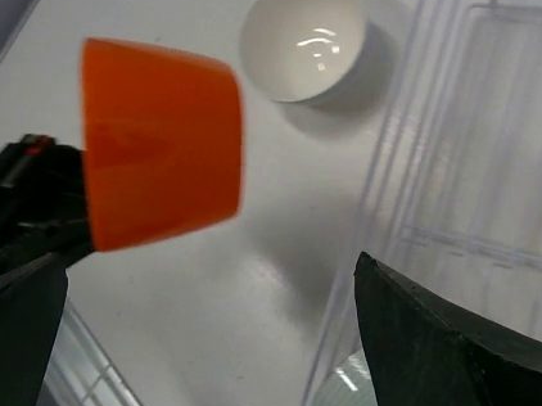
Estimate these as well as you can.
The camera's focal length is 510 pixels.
**Is the orange bowl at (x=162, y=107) less than 200 millimetres from the gripper's fingertips? True or false?**
true

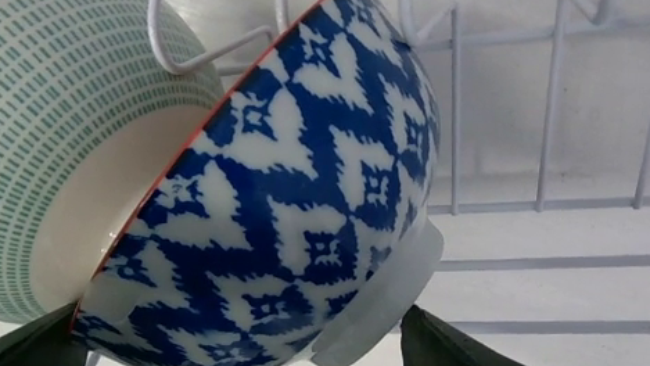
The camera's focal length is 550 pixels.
**Is the dish rack at (x=600, y=18) less than 400 millimetres from the gripper's fingertips? True or false?**
true

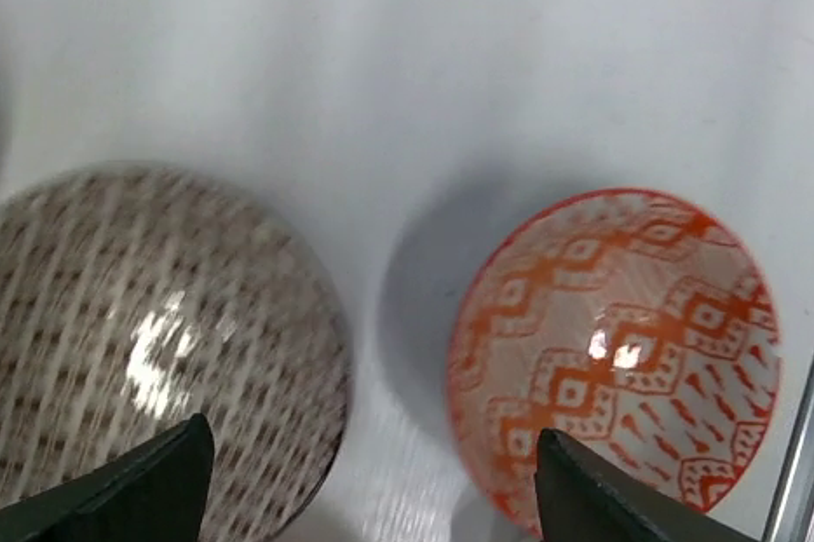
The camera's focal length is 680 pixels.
**Is the brown-patterned bowl at (x=126, y=300) less than 70 millimetres from the gripper's fingertips? True or false?**
false

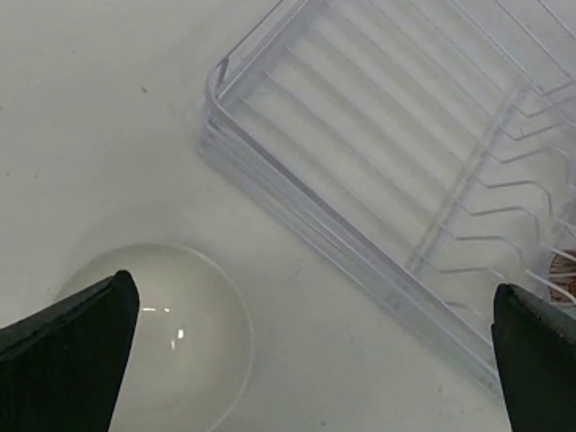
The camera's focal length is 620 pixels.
**Is the dish rack at (x=437, y=109) less than 1000 millimetres from the gripper's fingertips? True or false?**
true

